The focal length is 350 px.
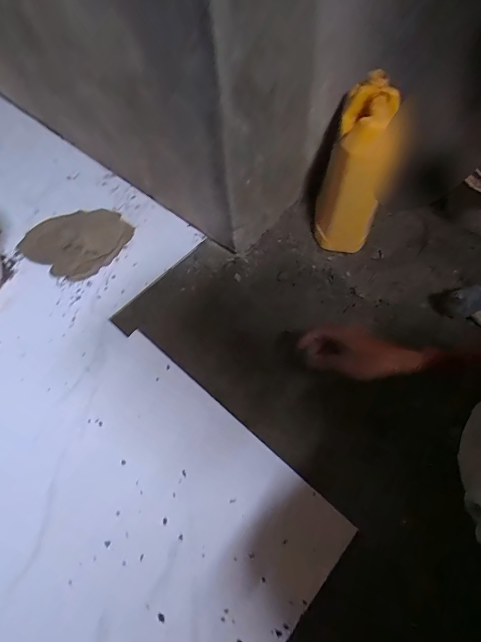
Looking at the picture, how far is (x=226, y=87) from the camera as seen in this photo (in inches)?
19.82

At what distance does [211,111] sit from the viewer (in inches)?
19.72

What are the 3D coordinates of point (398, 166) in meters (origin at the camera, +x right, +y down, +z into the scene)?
(0.283, -0.276, 0.633)

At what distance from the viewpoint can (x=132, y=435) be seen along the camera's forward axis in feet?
1.86

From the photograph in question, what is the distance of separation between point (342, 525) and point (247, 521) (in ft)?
0.43

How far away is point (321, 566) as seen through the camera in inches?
18.77

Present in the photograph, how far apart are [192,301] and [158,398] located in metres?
0.21

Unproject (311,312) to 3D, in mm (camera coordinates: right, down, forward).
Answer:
(139, -17, 690)

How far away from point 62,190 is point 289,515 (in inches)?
33.42

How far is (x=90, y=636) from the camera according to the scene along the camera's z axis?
0.45 meters

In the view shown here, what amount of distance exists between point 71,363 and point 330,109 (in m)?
0.71

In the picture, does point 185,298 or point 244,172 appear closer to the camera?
point 244,172

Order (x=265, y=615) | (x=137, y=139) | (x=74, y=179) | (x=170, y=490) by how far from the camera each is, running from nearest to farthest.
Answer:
(x=265, y=615)
(x=170, y=490)
(x=137, y=139)
(x=74, y=179)

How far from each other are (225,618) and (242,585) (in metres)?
0.04

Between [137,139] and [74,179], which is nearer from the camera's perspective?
[137,139]

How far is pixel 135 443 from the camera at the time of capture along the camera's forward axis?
0.56 meters

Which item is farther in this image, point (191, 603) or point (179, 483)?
point (179, 483)

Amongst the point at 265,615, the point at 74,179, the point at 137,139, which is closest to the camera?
the point at 265,615

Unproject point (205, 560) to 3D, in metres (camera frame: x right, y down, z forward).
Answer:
(-0.048, 0.324, 0.480)

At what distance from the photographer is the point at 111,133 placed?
0.73 metres

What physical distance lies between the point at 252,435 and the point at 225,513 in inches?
4.51

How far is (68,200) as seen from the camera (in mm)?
842

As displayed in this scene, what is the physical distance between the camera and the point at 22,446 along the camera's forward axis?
56.6 cm
